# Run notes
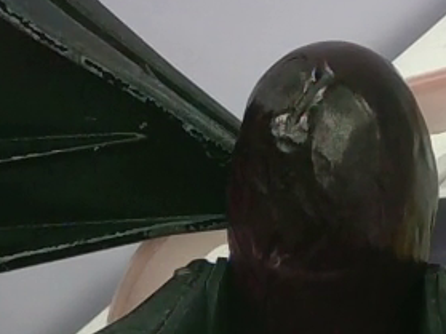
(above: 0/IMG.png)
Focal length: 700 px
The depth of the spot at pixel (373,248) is twelve centimetres.
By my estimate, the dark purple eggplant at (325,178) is twelve centimetres from the camera.
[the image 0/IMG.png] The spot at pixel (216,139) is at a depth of sixteen centimetres.
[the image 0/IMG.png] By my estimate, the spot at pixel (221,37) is sixty-five centimetres from the camera.
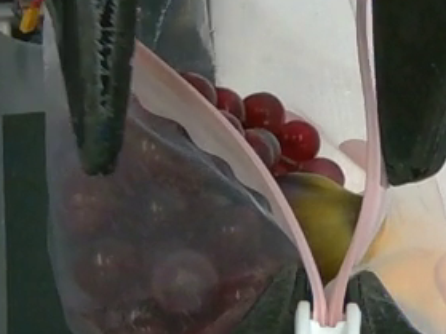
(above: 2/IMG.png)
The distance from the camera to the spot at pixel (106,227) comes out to twenty-four centimetres.
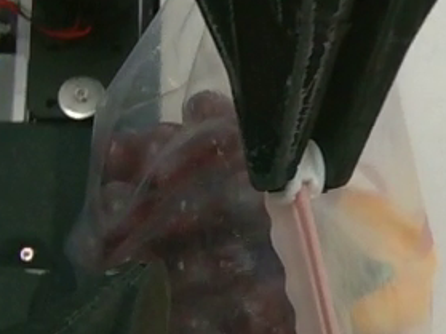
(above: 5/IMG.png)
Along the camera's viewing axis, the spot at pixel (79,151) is forty-seven centimetres out.
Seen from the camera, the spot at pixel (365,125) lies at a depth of fifteen centimetres.
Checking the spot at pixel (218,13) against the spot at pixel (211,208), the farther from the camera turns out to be the spot at pixel (211,208).
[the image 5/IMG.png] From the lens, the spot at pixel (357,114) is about fifteen centimetres away.
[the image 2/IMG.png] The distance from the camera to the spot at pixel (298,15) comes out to forty-nine centimetres.
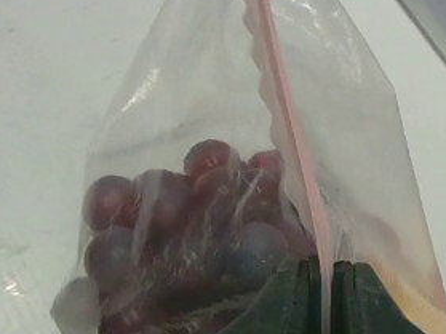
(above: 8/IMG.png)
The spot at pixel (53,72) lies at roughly fifty-one centimetres from the camera.
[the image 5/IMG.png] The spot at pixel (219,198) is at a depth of twenty-two centimetres.
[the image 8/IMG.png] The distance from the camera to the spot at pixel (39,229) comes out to forty-five centimetres.
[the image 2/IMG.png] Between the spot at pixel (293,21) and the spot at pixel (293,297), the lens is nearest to the spot at pixel (293,297).
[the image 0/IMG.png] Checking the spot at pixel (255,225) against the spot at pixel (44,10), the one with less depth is the spot at pixel (255,225).
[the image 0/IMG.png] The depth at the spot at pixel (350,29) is seventy centimetres.
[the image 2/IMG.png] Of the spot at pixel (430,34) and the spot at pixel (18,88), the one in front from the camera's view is the spot at pixel (430,34).
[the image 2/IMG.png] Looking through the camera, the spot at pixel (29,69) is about forty-nine centimetres away.
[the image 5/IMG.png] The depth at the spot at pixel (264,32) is fifteen centimetres.
